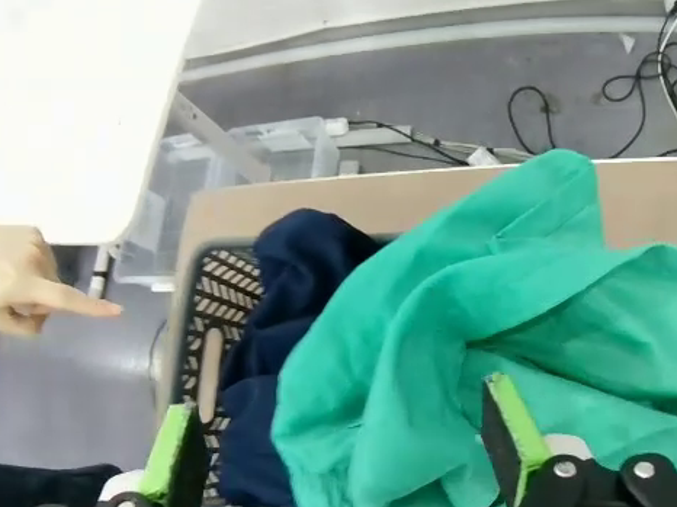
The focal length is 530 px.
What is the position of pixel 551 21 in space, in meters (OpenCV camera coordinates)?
(0.669, -0.733, 1.453)

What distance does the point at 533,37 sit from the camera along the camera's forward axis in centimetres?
148.4

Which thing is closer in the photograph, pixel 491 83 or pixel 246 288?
pixel 246 288

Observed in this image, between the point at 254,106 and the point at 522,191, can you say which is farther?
the point at 254,106

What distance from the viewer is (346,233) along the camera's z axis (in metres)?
0.342

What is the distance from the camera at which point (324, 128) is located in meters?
1.570

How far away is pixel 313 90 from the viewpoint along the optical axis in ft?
5.839

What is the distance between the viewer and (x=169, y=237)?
5.939 feet

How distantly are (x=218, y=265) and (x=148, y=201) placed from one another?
1503 millimetres

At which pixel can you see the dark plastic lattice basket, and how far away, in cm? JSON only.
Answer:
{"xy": [215, 307], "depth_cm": 44.9}

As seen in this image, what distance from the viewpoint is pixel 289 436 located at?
28.8 centimetres

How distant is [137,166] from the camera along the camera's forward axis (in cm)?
69.5

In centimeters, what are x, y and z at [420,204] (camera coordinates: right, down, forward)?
(7.9, -4.8, 50.3)

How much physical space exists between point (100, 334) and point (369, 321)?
6.122ft

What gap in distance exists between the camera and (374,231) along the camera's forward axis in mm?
517

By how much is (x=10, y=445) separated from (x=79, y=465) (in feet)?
1.733

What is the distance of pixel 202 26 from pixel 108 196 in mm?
1351

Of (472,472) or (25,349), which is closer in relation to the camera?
(472,472)

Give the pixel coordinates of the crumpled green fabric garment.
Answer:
(513, 330)
